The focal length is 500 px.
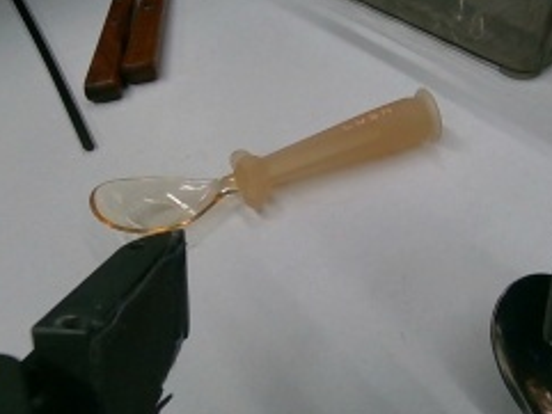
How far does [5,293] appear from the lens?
0.580ft

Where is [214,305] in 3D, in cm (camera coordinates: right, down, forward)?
(-1.9, 3.1, 15.9)

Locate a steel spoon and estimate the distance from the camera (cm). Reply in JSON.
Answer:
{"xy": [541, 387], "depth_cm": 10.9}

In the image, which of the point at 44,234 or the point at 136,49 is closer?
the point at 44,234

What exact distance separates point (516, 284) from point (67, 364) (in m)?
0.108

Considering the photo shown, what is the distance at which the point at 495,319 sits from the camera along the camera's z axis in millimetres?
121

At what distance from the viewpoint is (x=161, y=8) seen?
28.4 centimetres

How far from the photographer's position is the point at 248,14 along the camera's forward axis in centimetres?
28.3

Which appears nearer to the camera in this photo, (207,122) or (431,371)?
(431,371)

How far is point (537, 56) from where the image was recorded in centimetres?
20.1

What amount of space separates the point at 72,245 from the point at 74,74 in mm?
120

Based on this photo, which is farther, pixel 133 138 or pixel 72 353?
pixel 133 138

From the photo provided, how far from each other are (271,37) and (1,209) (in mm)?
150

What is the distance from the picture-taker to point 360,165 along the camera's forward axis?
190 millimetres

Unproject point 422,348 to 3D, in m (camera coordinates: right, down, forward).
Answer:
(0.042, 0.040, 0.138)

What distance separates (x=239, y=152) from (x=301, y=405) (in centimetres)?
9.6

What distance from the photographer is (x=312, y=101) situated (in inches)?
8.71

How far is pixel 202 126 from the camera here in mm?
221
